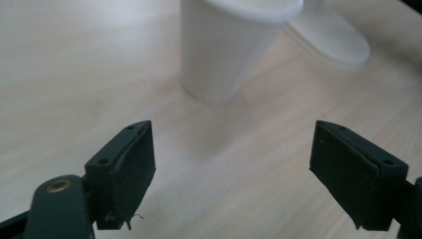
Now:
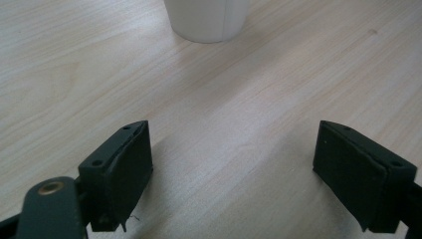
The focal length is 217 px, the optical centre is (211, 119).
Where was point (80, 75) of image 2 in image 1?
[103, 112]
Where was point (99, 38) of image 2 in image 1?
[121, 81]
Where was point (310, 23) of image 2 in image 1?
[283, 100]
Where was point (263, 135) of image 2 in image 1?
[239, 186]
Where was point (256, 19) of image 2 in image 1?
[245, 89]
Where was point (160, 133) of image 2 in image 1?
[165, 173]
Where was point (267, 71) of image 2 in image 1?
[248, 134]
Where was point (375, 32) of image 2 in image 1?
[325, 116]
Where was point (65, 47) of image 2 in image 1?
[91, 84]
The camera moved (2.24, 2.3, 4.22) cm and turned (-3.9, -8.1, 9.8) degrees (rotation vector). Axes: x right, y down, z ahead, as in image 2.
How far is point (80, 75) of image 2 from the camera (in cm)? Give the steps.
Match in image 1: (103, 112)
Lens distortion: small
With the camera's turn undone = (103, 112) rotated by (3.9, 8.1, -9.8) degrees = (138, 113)
Parallax in x = 138 - 80 = 58 px
Pixels from centre = 138 - 211 = -73 px
Depth = (focal length × move right - pixels from centre × move ahead) / parallax = (217 × 2.24 - (-73) × 4.22) / 58 = (486.08 - (-308.06)) / 58 = 794.14 / 58 = 13.7 cm
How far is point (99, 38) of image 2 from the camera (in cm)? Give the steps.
Match in image 1: (121, 81)
Lens distortion: small
With the camera's turn undone = (121, 81) rotated by (3.9, 8.1, -9.8) degrees = (148, 81)
Parallax in x = 148 - 99 = 49 px
Pixels from centre = 148 - 211 = -63 px
Depth = (focal length × move right - pixels from centre × move ahead) / parallax = (217 × 2.24 - (-63) × 4.22) / 49 = (486.08 - (-265.86)) / 49 = 751.94 / 49 = 15.3 cm
